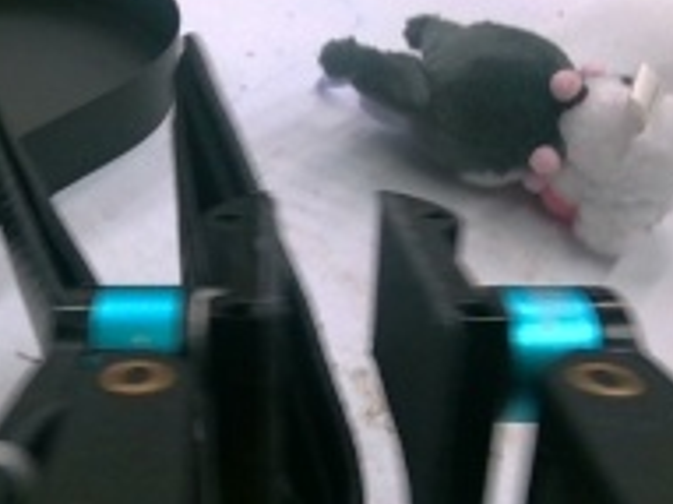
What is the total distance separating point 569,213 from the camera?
28.3 centimetres

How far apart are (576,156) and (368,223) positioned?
73 millimetres

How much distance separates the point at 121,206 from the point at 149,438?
0.678 feet

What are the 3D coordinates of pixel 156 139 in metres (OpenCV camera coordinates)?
(-0.070, -0.044, 0.290)

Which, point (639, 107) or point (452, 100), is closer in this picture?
point (639, 107)

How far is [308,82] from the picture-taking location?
34.0cm

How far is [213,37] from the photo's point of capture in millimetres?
357

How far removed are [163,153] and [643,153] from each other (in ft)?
0.543

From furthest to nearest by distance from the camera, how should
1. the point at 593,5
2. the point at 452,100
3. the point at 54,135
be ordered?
the point at 593,5, the point at 452,100, the point at 54,135

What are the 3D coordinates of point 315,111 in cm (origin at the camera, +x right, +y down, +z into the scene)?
(-1.0, -6.0, 32.5)

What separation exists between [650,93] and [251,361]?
212 millimetres

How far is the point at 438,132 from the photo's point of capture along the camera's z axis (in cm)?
27.9

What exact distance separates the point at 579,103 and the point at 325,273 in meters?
0.104

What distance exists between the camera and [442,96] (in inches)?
10.81

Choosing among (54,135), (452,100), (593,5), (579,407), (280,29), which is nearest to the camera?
(579,407)

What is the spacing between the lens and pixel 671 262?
288mm

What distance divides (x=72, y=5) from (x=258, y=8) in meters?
0.094

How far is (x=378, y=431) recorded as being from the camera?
209 mm

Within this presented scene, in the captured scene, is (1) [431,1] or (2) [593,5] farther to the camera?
(2) [593,5]

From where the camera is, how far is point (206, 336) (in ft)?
0.277

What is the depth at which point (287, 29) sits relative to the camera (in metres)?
0.375

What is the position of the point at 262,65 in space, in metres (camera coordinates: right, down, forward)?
(-0.034, -0.085, 0.346)

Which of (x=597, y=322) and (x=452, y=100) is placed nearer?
(x=597, y=322)
